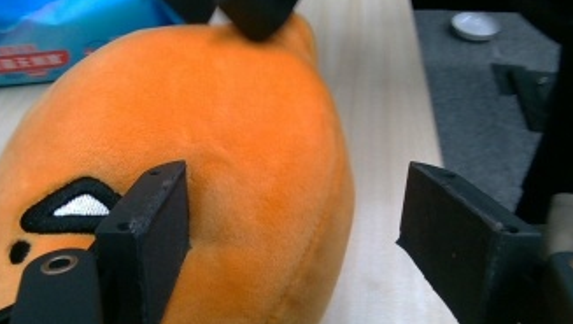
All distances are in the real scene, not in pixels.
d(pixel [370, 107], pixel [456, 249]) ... 0.183 meters
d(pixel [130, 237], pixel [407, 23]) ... 0.318 meters
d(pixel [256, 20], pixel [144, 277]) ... 0.080 meters
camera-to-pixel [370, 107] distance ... 0.254 meters
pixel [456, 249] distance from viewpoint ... 0.081 meters
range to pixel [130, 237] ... 0.062 meters
